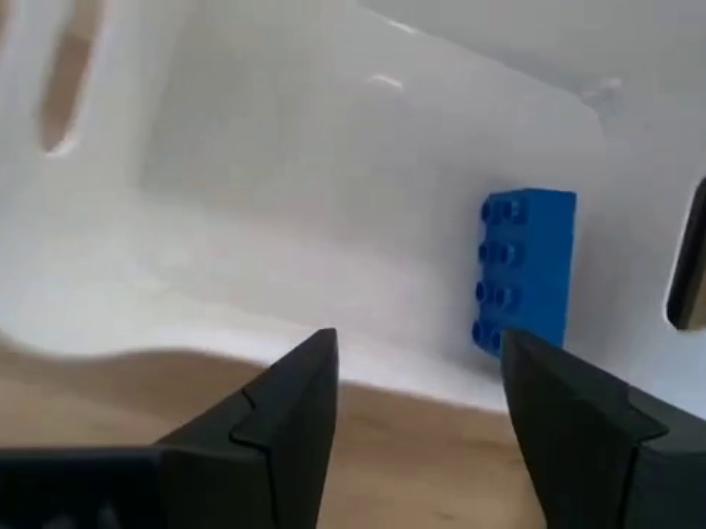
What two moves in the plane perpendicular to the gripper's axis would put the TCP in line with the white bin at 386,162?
Left 0.8cm, up 2.6cm.
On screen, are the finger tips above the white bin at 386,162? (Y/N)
N.
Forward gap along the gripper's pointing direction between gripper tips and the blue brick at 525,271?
Approximately 7.0cm.
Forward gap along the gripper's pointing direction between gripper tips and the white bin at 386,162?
Approximately 10.3cm.
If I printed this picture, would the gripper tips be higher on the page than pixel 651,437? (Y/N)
Y.
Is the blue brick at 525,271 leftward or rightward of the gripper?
Right.
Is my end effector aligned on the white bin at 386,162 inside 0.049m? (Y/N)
Y.
